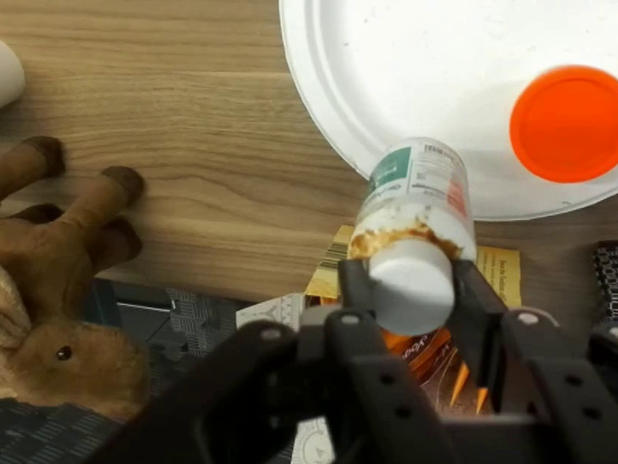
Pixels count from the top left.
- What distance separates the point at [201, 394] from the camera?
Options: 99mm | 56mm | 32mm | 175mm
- 99mm
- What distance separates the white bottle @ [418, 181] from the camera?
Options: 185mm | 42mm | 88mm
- 185mm
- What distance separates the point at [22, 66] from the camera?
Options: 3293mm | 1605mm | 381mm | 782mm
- 381mm
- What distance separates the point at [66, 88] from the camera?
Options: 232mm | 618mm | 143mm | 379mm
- 379mm
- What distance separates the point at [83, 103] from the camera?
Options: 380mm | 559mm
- 380mm
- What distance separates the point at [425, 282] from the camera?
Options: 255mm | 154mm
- 154mm
